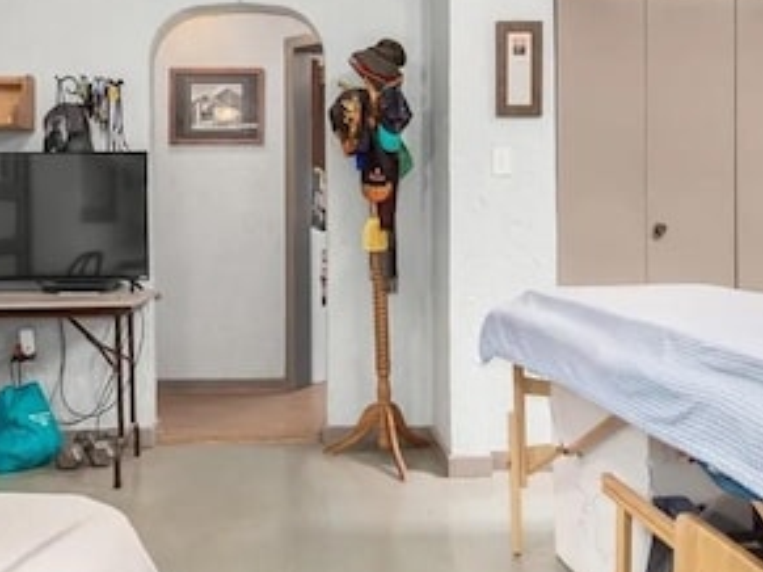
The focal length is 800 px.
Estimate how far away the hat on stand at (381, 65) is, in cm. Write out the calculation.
Edge pixels: (350, 61), (406, 61)
Actual size ≈ 25.1 cm
Size in the image = 406 - 350 = 56 px
Distance from the camera = focal length · actual size / size in the image = 800 · 25.1 / 56 = 358.6 cm
